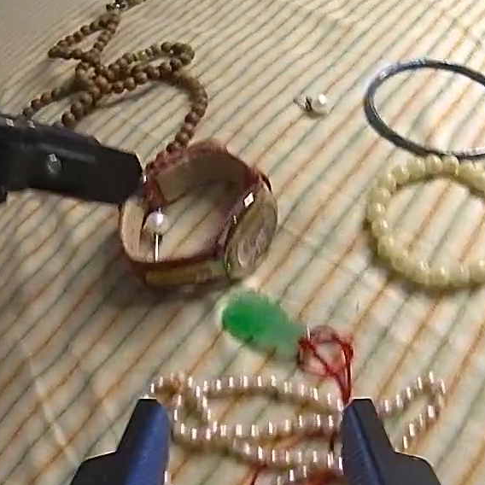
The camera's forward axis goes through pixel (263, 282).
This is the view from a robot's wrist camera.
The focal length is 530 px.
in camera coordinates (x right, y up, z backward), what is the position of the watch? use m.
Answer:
(-0.006, 0.010, -0.181)
